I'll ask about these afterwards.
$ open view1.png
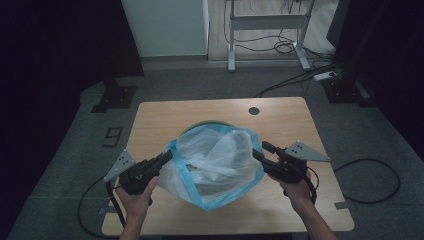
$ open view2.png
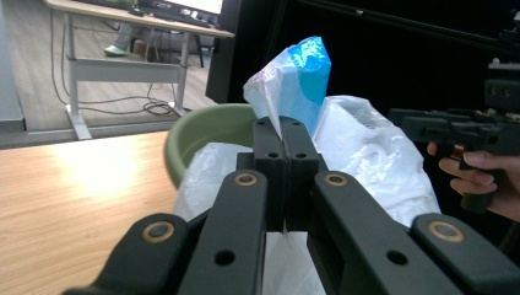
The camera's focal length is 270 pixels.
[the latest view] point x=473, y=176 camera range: 287mm
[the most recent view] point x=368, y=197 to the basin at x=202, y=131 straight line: 209mm
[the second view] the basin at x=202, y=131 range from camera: 258mm
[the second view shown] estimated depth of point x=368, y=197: 69mm
